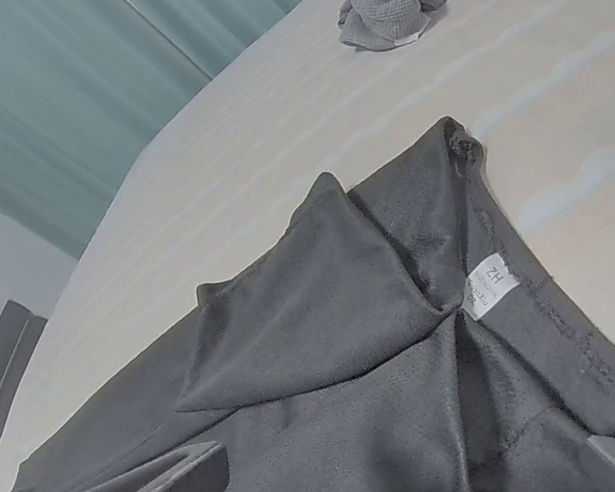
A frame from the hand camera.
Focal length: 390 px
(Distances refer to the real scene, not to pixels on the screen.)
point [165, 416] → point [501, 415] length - 215 mm.
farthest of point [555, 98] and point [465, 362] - Point [555, 98].
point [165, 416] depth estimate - 242 mm.
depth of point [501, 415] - 102 mm.
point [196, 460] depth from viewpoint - 83 mm.
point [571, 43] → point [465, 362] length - 197 mm.
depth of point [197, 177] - 559 mm.
